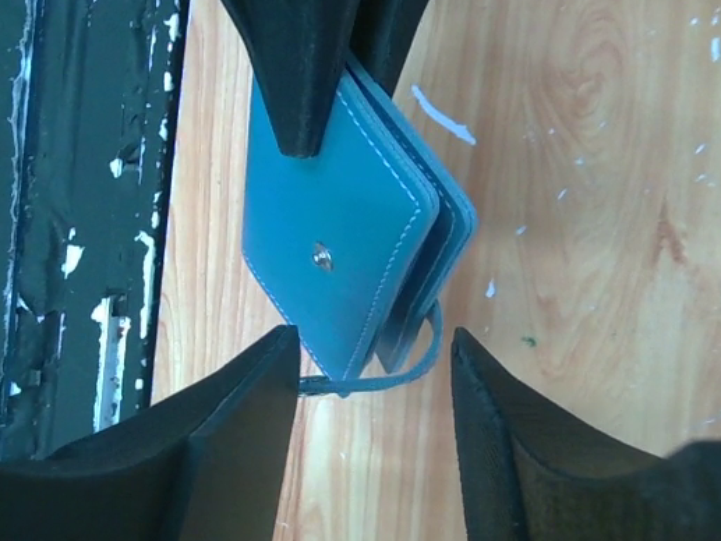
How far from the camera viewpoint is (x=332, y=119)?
0.130m

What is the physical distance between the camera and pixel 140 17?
10.06 inches

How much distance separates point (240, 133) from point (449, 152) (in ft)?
0.285

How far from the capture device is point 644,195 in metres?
0.225

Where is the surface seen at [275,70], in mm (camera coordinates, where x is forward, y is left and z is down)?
(132, 18, -44)

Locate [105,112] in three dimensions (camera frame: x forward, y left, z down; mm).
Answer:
(260, 108, -68)

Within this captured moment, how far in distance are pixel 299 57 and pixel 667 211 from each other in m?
0.168

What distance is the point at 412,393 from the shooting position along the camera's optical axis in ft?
0.797

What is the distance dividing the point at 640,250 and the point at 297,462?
16.3 centimetres

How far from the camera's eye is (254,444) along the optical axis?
9.8 centimetres

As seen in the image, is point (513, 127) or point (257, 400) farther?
point (513, 127)

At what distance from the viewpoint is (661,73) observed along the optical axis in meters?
0.222

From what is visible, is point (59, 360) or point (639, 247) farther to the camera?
point (59, 360)

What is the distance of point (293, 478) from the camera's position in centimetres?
25.3

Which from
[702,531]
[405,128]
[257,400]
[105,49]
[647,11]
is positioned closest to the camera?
[702,531]

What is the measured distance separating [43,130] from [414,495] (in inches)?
8.69

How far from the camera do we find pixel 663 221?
0.225 metres

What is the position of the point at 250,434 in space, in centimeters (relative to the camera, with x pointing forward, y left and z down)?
(9.7, 1.7, 2.6)

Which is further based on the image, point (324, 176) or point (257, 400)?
point (324, 176)

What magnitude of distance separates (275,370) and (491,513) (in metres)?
0.057

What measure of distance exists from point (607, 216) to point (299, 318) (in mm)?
127

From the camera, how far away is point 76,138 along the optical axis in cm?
26.2

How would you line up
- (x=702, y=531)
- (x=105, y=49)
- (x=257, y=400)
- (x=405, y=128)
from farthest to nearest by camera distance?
(x=105, y=49)
(x=405, y=128)
(x=257, y=400)
(x=702, y=531)
